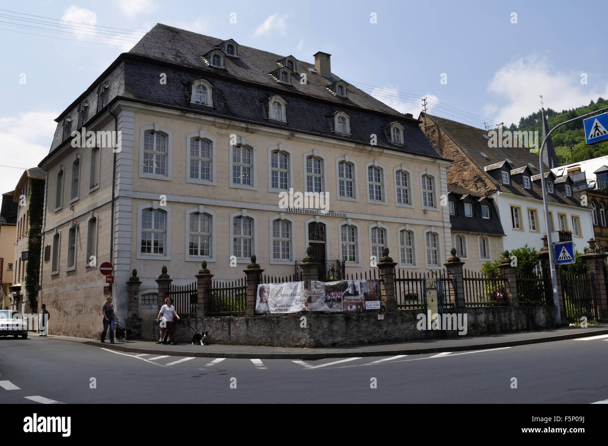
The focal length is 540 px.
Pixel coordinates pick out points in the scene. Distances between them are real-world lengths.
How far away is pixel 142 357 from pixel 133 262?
7.92 m

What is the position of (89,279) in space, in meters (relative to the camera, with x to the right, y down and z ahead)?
(-9.65, 2.54, 24.39)

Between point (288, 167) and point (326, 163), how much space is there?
91.1 inches

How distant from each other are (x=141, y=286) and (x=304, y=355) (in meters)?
10.7

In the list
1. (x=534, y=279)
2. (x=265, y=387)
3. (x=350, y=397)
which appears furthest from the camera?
(x=534, y=279)

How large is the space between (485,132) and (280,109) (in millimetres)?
27645

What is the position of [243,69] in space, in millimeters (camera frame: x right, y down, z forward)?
(-3218, -8150, 28859)

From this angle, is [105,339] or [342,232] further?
[342,232]

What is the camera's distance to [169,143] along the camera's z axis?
79.3 feet

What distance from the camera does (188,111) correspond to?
24.4 m

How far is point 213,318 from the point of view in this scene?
18.0 meters

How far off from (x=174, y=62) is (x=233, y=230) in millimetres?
8206

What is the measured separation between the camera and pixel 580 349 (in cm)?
1326

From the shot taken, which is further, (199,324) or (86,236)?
(86,236)

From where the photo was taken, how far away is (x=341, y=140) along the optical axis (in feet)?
95.9

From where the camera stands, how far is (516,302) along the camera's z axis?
20500mm

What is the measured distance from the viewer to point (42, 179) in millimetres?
35750

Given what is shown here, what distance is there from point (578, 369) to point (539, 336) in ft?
27.0

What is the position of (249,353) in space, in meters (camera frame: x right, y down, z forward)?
(-1.44, 3.45, 14.38)

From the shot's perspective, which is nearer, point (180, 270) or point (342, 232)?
point (180, 270)

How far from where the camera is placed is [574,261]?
70.1ft

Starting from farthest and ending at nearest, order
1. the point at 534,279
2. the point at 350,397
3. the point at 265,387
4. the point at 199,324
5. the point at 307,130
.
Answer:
the point at 307,130 → the point at 534,279 → the point at 199,324 → the point at 265,387 → the point at 350,397

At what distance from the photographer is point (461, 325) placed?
60.0 feet
